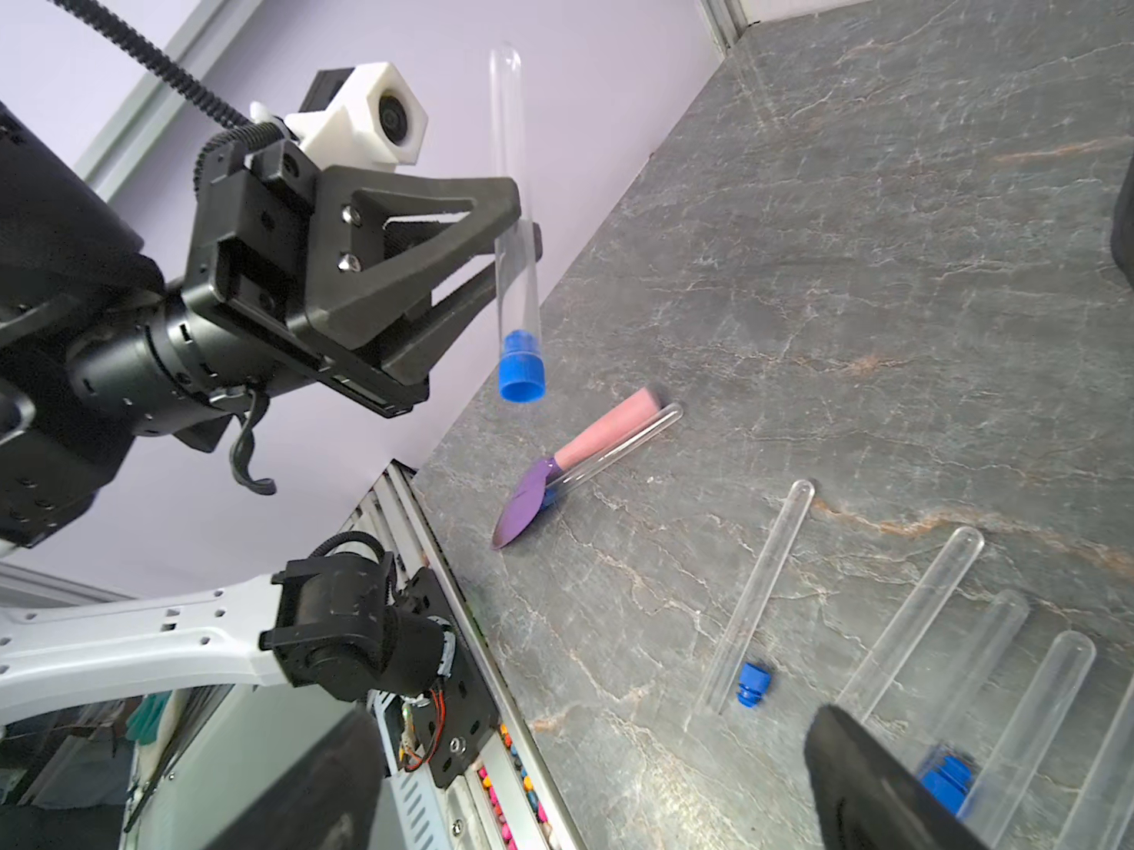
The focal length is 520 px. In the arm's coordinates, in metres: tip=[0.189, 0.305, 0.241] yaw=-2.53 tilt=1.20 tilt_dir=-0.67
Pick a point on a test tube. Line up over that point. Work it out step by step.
Test tube: pixel (871, 680)
Where the gripper would land: (882, 819)
Error right in the image ≈ 0.012 m, after correcting for the viewing angle (in raw pixels, the point is left of the landing spot)
Error up in the image ≈ 0.056 m
Image right, in the arm's axes = (cos(yaw), sin(yaw)) = (cos(-2.53), sin(-2.53)) = (-0.819, -0.574)
Image up, in the arm's axes = (-sin(yaw), cos(yaw)) = (0.574, -0.819)
Move = error right × image right + error up × image up = 0.012 × (-0.819, -0.574) + 0.056 × (0.574, -0.819) = (0.022, -0.053) m
Goal = tip + move = (0.189, 0.305) + (0.022, -0.053) = (0.211, 0.252) m
Distance to move = √(0.022² + (-0.053)²) = 0.057 m
Lined up to begin with (within 0.02 m)? 0.057 ≥ 0.02, so no
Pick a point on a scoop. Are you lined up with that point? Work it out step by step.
Scoop: pixel (635, 411)
Where the gripper would land: (882, 819)
Error right in the image ≈ -0.107 m
Error up in the image ≈ 0.269 m
Image right, in the arm's axes = (cos(yaw), sin(yaw)) = (cos(-2.53), sin(-2.53)) = (-0.819, -0.574)
Image up, in the arm's axes = (-sin(yaw), cos(yaw)) = (0.574, -0.819)
Move = error right × image right + error up × image up = -0.107 × (-0.819, -0.574) + 0.269 × (0.574, -0.819) = (0.242, -0.159) m
Goal = tip + move = (0.189, 0.305) + (0.242, -0.159) = (0.431, 0.146) m
Distance to move = √(0.242² + (-0.159)²) = 0.290 m
Lined up (within 0.02 m)? 0.290 ≥ 0.02, so no
